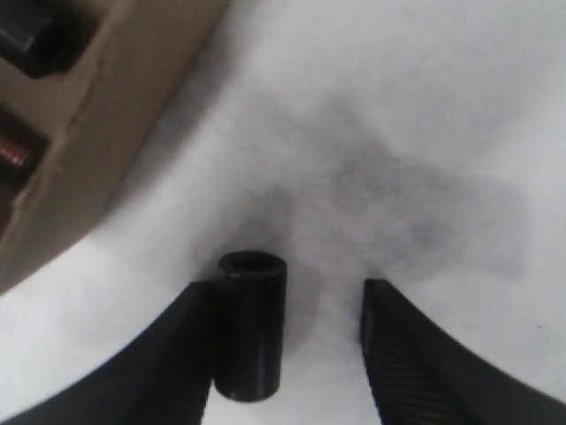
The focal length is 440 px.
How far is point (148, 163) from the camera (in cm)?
12.4
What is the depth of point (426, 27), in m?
0.117
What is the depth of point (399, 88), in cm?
12.0
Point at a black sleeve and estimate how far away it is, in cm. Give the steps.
Position in the image: (249, 328)
Edges: (241, 401), (251, 252)
Apparent size = sqrt((251 - 241)^2 + (401 - 252)^2) = 149 px
True size: about 3.9 cm
Depth = focal length * true size / apparent size = 440 * 3.9 / 149 = 11.5 cm
